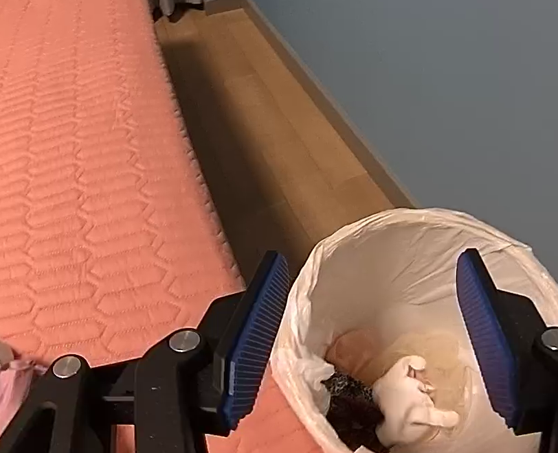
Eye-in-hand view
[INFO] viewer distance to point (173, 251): 37.5 cm.
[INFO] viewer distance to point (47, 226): 38.6 cm.
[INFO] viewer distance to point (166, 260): 37.0 cm.
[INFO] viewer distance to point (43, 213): 39.5 cm.
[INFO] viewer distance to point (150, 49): 58.0 cm.
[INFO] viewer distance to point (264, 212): 104.2 cm.
